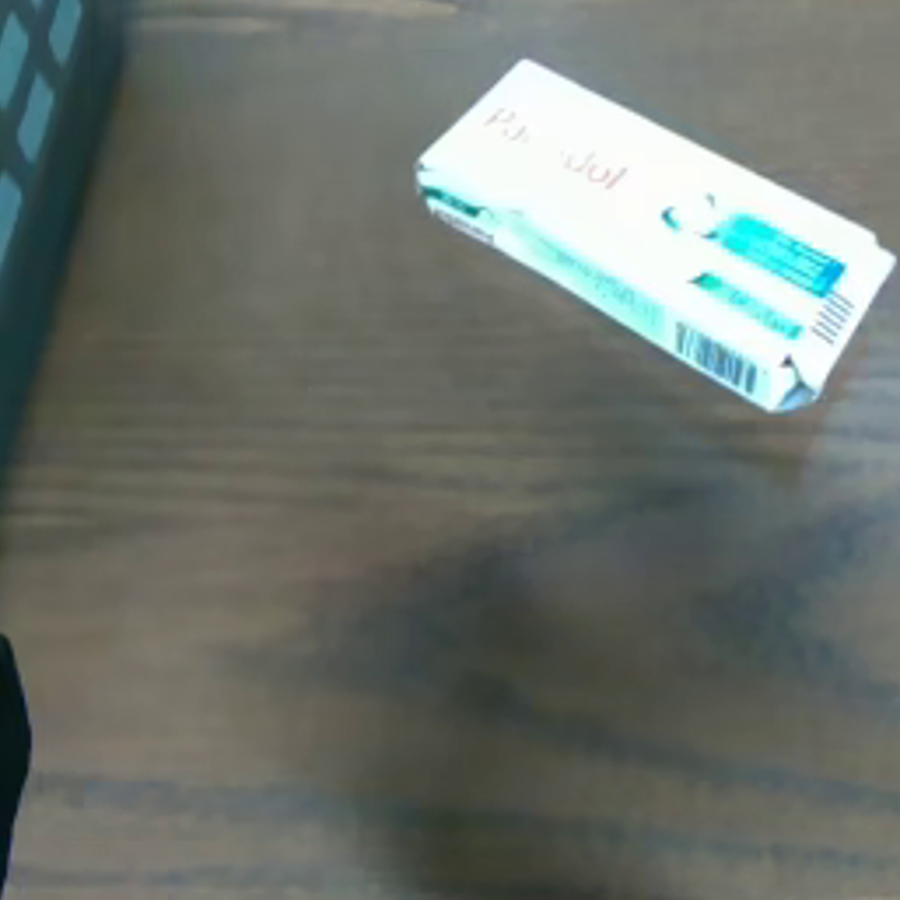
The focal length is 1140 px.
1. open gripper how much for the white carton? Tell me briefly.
The true width of the white carton is 5.3 cm.
